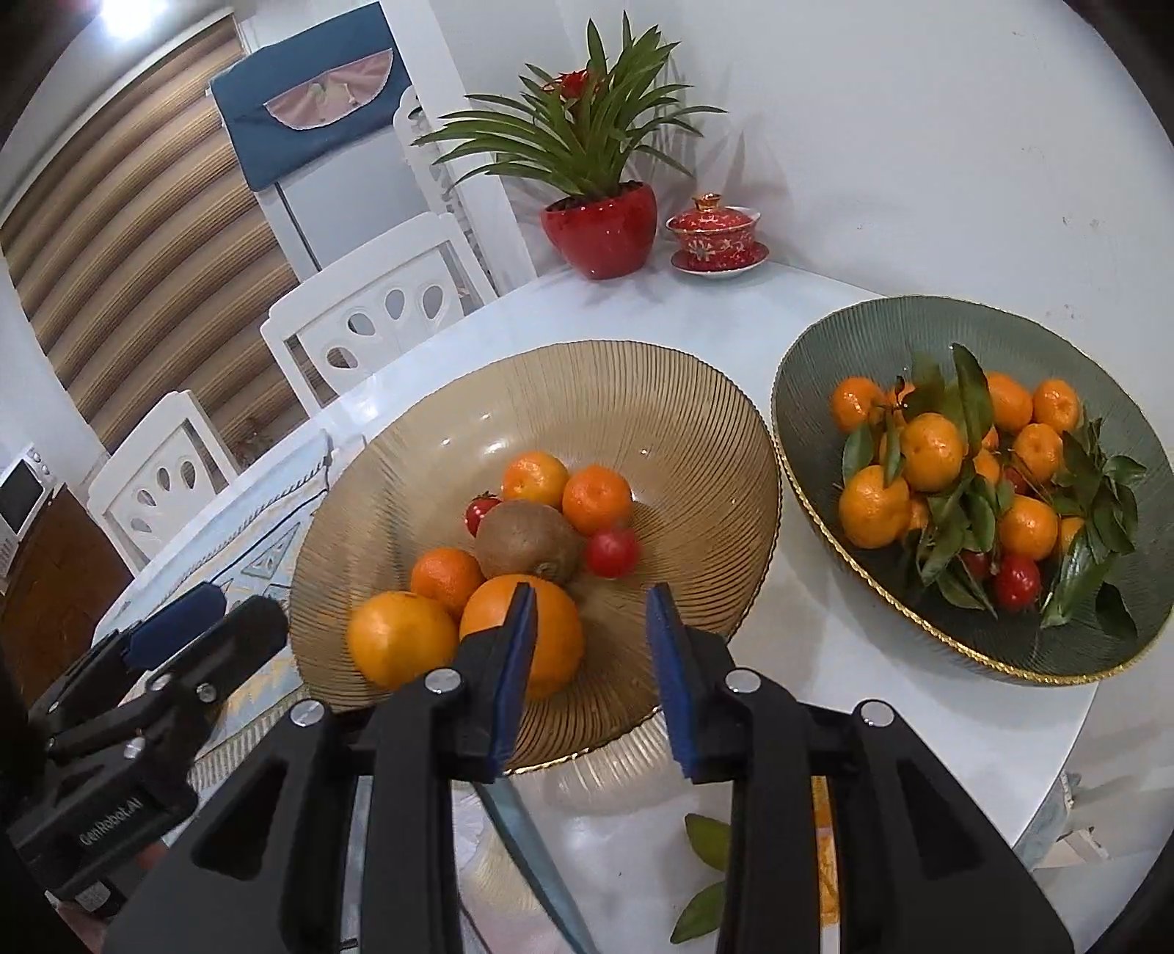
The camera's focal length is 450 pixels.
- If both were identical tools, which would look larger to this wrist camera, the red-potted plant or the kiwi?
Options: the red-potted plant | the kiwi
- the kiwi
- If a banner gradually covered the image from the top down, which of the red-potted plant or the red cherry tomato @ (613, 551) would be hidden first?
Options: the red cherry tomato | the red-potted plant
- the red-potted plant
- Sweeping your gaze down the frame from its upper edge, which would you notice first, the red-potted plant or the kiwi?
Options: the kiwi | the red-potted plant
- the red-potted plant
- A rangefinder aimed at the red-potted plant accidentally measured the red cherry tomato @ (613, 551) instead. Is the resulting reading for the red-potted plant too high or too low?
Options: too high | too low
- too low
